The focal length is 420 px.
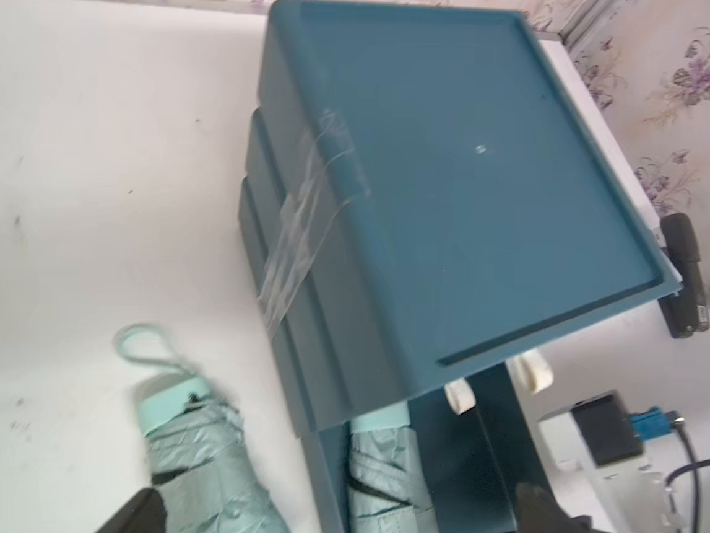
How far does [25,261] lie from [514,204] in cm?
37.6

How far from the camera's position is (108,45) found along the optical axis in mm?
447

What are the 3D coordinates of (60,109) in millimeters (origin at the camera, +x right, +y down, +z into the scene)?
(-285, -142, 401)

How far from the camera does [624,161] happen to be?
0.70 metres

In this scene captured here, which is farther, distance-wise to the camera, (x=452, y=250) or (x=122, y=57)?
(x=122, y=57)

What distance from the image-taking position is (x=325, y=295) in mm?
229

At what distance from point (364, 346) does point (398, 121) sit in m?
0.11

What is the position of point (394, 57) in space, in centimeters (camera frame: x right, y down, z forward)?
(2.2, -11.0, 23.7)

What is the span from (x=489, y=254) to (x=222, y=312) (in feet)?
0.84

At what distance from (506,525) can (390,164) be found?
35.0 centimetres

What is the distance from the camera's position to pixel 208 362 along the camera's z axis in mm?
357

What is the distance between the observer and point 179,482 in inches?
11.18

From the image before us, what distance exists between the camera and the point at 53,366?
0.32 m

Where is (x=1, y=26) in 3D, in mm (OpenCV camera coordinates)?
(-354, -225, 415)

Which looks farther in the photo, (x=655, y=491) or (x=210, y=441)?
(x=210, y=441)

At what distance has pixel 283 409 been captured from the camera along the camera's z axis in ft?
1.19

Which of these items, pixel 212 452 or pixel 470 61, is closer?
pixel 470 61

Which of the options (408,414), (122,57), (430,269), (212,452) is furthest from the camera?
(122,57)

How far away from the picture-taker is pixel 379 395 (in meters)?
0.19

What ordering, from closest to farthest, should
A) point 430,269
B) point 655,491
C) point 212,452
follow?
point 430,269, point 655,491, point 212,452

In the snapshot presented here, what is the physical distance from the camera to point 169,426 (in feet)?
0.98

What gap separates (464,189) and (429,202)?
0.082 ft

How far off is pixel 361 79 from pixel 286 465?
28.5cm
